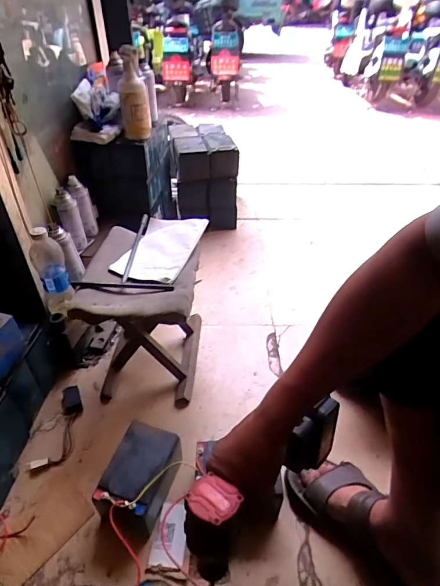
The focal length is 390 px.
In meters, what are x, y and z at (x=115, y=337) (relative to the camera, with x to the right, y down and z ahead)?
(-0.281, 0.119, 1.046)

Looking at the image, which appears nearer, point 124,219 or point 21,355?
point 21,355

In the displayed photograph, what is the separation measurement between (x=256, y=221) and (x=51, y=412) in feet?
3.485

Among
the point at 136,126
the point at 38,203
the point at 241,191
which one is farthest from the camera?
the point at 241,191

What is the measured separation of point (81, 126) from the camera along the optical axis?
42.20 inches

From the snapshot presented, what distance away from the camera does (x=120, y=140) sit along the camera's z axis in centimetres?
110.1

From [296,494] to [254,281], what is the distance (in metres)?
0.689

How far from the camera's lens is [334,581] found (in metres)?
0.639

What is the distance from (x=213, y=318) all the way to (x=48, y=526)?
61.6cm

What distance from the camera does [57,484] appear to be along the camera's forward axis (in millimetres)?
754

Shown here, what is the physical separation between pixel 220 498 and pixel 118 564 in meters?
0.370

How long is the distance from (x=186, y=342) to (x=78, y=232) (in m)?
0.416

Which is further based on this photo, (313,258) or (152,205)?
(313,258)

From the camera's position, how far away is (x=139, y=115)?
108.6cm

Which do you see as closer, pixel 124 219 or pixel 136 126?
pixel 136 126

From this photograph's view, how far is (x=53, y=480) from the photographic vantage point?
0.758m

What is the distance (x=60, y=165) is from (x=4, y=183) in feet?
1.033

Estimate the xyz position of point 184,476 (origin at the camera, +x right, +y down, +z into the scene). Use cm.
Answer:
(-7.1, 36.6, 78.0)

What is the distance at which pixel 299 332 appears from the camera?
1073mm

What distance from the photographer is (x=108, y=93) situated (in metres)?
1.276

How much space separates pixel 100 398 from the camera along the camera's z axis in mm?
899

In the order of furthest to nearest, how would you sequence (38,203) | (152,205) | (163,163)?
1. (163,163)
2. (152,205)
3. (38,203)

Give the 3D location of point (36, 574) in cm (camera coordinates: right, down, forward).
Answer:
(-30.2, 46.4, 64.3)
